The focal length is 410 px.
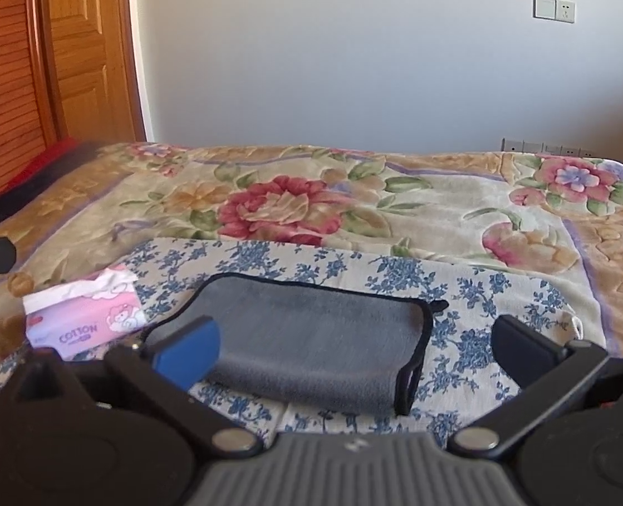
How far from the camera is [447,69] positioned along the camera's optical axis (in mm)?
1417

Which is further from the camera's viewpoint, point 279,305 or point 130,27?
point 130,27

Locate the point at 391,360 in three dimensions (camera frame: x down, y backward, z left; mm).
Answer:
(109, -399, -78)

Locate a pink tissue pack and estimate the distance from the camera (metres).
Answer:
[83, 311], 0.422 metres

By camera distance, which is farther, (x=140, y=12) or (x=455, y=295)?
(x=140, y=12)

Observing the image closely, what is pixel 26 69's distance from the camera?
2.654 ft

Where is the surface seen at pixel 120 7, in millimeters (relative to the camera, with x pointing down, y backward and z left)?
(-1148, -1580, 964)

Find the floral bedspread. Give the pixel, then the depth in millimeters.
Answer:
(356,202), 785 millimeters

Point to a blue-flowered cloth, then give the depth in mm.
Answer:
(478, 297), 487 mm

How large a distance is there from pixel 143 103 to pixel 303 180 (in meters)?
1.47

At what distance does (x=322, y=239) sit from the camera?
0.65 meters

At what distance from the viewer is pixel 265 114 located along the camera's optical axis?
1772 mm

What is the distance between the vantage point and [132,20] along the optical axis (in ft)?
5.49

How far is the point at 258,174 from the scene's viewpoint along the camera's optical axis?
0.93 meters

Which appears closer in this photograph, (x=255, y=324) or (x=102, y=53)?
(x=255, y=324)

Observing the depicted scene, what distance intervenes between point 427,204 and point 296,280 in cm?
33.3

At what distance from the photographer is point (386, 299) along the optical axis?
494 mm

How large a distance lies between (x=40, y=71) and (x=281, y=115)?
3.604 ft

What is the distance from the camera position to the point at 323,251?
23.56 inches

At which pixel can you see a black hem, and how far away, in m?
[427,339], 0.417 m

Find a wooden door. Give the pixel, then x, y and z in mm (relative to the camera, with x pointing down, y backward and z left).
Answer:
(83, 8), at (-1044, -1385, 1055)

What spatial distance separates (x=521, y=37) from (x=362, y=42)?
2.075ft
